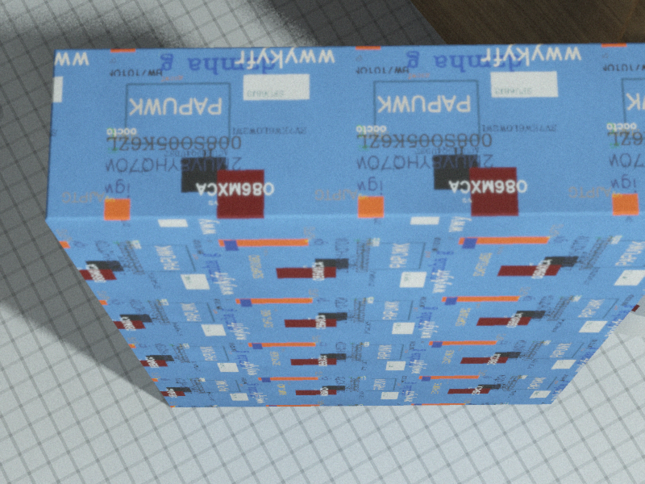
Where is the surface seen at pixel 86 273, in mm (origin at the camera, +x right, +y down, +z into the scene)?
(-75, 10, 443)

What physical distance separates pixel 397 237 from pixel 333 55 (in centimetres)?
5.6

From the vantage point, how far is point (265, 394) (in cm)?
65.2

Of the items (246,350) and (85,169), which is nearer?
(85,169)

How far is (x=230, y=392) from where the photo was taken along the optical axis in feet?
2.118

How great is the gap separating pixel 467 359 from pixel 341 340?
0.064 m

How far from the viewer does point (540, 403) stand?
0.681 metres

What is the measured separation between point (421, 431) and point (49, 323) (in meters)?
0.192

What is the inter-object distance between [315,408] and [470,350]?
144 millimetres

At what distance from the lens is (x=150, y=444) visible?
2.230ft

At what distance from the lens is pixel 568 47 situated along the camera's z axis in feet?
1.317

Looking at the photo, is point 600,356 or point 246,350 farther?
point 600,356

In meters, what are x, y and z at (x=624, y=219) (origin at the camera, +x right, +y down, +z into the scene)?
(0.084, -0.006, 0.391)

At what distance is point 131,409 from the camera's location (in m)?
0.685

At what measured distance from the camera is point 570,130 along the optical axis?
0.394m

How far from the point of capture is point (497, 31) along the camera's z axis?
2.185ft

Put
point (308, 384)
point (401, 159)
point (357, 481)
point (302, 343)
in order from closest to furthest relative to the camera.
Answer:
1. point (401, 159)
2. point (302, 343)
3. point (308, 384)
4. point (357, 481)

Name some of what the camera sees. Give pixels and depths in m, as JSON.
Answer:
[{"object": "box", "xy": [355, 215], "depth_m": 0.388}]
